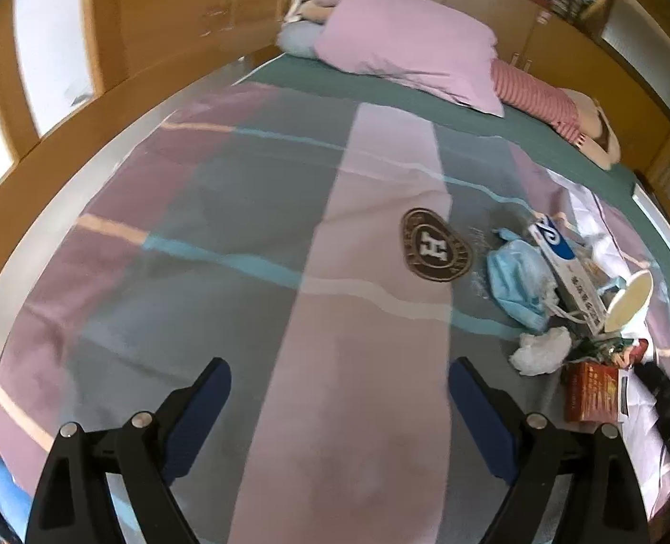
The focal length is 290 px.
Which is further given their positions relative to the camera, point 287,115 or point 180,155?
point 287,115

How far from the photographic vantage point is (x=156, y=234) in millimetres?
231

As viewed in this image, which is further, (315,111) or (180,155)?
(315,111)

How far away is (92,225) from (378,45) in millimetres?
662

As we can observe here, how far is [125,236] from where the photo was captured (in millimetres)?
225

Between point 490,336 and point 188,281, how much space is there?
253mm

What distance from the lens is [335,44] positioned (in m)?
0.528

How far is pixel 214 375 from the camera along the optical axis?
9.8cm

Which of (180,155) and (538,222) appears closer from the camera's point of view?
(538,222)

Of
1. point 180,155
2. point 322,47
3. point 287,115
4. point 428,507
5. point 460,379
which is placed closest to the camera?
point 460,379

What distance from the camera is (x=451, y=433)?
16.9 centimetres

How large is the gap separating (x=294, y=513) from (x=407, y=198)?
11.85 inches

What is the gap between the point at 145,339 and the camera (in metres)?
0.176

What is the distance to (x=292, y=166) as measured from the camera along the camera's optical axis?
309 millimetres

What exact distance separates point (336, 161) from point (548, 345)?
0.291 meters

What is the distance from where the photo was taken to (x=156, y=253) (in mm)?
220

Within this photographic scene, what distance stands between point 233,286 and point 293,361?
7.4 centimetres

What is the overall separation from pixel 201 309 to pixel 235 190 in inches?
5.27

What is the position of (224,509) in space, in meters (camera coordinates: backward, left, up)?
(-0.122, 0.067, -0.141)

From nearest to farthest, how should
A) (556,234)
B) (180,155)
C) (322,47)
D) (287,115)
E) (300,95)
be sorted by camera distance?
(556,234) < (180,155) < (287,115) < (300,95) < (322,47)

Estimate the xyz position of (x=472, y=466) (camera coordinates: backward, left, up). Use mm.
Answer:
(-154, -96, -135)

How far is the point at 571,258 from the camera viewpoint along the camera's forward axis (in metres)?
0.225

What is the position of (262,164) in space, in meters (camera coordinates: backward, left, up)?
(-0.304, 0.081, 0.120)
